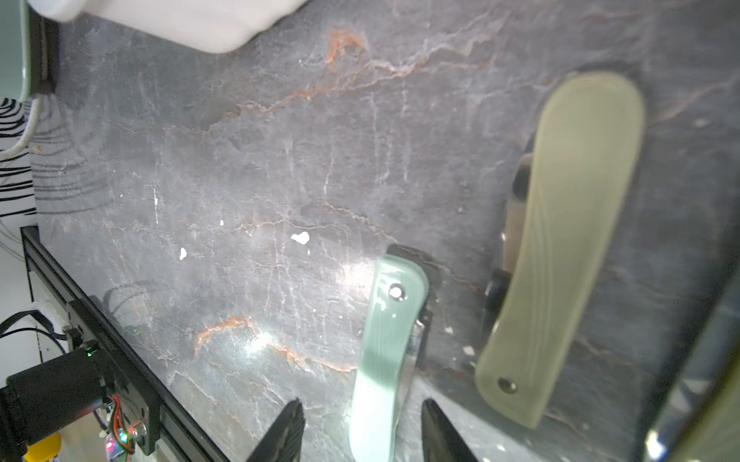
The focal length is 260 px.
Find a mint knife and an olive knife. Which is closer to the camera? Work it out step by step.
Mint knife: at (386, 340), depth ≈ 10.8 cm
Olive knife: at (561, 248), depth ≈ 7.4 cm
Depths: 7.4 < 10.8
Closer: olive knife
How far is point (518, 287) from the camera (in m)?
0.08
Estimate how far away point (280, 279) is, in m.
0.14
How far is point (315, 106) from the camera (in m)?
0.12
